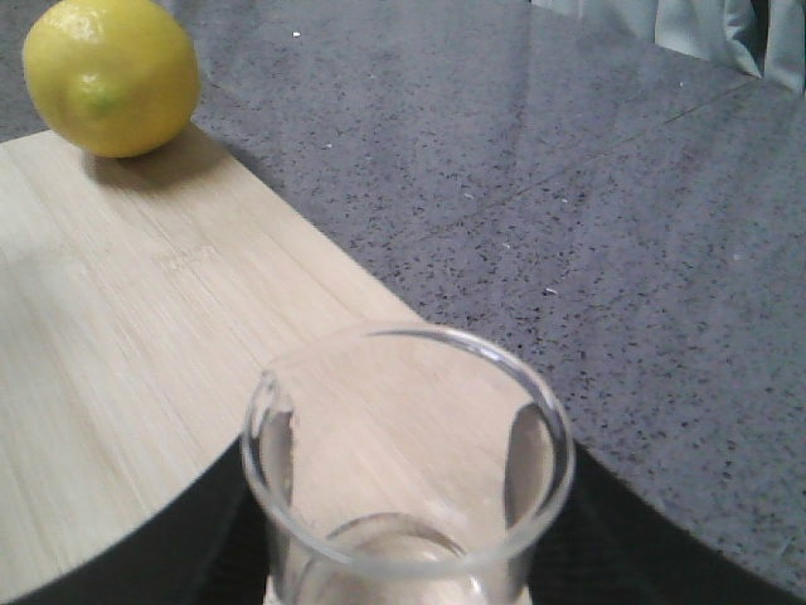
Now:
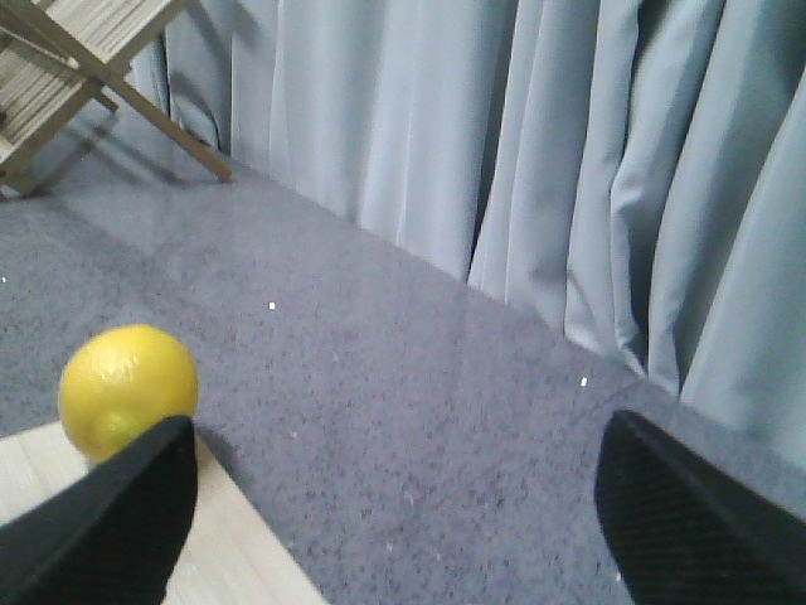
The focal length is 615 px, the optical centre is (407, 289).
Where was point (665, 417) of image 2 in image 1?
[788, 112]
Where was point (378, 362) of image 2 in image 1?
[425, 78]
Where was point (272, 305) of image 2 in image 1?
[296, 33]
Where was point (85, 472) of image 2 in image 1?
[82, 171]
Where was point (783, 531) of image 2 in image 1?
on the gripper
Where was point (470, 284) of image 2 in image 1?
[534, 3]
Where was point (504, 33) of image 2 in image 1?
out of view
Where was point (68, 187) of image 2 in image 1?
out of view
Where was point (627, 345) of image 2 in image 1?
[739, 37]
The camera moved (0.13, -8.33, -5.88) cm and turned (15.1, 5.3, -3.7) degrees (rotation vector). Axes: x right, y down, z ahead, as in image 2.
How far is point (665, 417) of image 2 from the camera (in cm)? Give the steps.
Match in image 1: (788, 112)
Lens distortion: small
Without the rotation = (788, 112) rotated by (-15.1, -5.3, 3.7) degrees = (707, 304)
Disparity in y = 304 - 417 = -113 px
Pixels from centre = 304 - 289 = 15 px
Depth = (focal length × move down - pixels from centre × move ahead) / disparity = (615 × (-8.33) - 15 × (-5.88)) / (-113) = (-5122.95 - (-88.2)) / (-113) = -5034.75 / (-113) = 44.6 cm
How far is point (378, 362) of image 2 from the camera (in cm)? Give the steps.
Match in image 1: (425, 78)
Lens distortion: small
Without the rotation = (425, 78) rotated by (-15.1, -5.3, 3.7) degrees = (376, 247)
Disparity in y = 247 - 362 = -115 px
Pixels from centre = 247 - 289 = -42 px
Depth = (focal length × move down - pixels from centre × move ahead) / disparity = (615 × (-8.33) - (-42) × (-5.88)) / (-115) = (-5122.95 - 246.96) / (-115) = -5369.91 / (-115) = 46.7 cm
